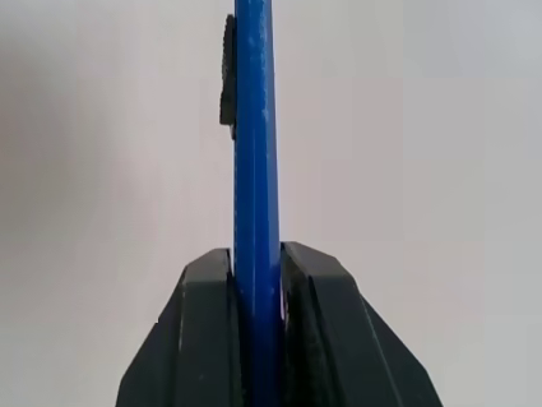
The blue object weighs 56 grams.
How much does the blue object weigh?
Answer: The blue object weighs 56 grams.
How far do you reckon the spot @ (253, 106) is from point (246, 263)? (in inches)
Answer: The distance is about 1.2 inches.
Is the separation between the spot @ (253, 106) and the camera under 7.1 inches? Reply YES or NO.
Answer: YES
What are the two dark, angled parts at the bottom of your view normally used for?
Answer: They are used for grasping and holding objects.
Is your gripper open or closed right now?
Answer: It is closed on something held between its jaws.
Let me know the depth of point (179, 297). (in inches)
Answer: Close to 2.9 inches.
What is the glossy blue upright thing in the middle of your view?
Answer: It is a long, narrow blue object that looks smooth and shiny, but exactly what it is isn't clear.
is the camera less than 1 inch away from point (296, 271)
Reply YES or NO.
Answer: NO
